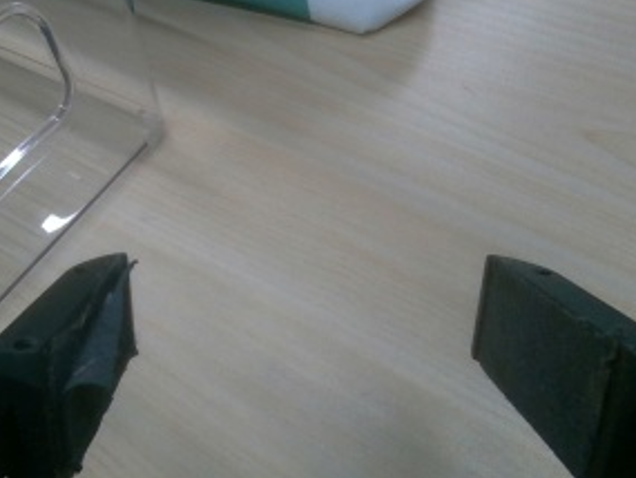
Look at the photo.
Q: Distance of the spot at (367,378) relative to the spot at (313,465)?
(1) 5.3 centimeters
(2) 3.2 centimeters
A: 2
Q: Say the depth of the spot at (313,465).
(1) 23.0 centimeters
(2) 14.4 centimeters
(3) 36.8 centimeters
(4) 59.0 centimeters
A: 2
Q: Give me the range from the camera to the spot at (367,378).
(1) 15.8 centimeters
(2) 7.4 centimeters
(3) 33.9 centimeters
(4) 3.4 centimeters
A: 1
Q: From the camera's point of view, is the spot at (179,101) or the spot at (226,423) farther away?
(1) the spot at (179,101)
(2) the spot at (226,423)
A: 1
